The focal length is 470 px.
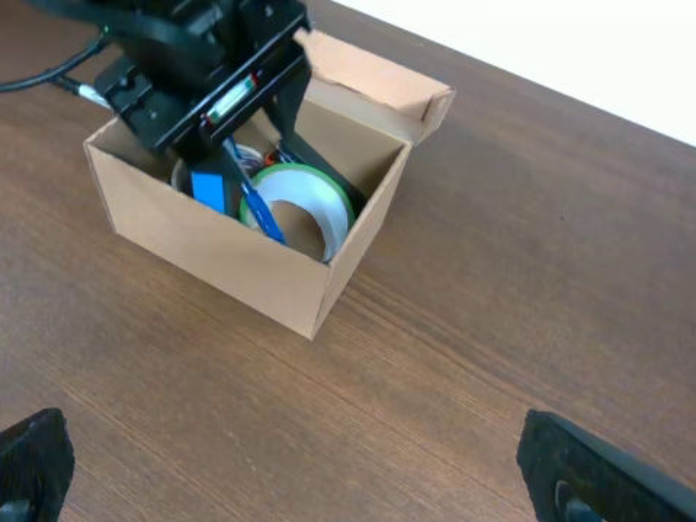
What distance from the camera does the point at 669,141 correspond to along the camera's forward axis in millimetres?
591

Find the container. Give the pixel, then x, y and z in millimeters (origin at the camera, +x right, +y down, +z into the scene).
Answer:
(218, 247), at (-90, -9, 319)

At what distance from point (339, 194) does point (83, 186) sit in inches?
9.29

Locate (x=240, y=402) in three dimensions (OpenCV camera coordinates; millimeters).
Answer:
(-76, 100, 327)

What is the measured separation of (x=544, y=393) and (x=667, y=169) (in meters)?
0.34

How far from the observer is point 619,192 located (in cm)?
52.5

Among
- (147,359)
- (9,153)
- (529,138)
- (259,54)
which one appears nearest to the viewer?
(259,54)

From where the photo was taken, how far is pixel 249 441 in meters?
0.31

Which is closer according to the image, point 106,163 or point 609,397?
point 106,163

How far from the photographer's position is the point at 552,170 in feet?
1.73

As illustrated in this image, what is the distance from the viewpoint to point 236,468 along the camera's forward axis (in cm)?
30.3

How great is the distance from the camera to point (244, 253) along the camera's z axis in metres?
0.31

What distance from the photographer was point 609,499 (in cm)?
7.4

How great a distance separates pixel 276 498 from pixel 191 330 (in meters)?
0.13

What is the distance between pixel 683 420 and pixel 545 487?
0.38 meters

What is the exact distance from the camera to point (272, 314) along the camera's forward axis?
0.36 metres

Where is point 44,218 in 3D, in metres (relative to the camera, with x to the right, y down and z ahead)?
(-0.261, -0.036, 0.379)

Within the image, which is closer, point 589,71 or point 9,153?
point 9,153
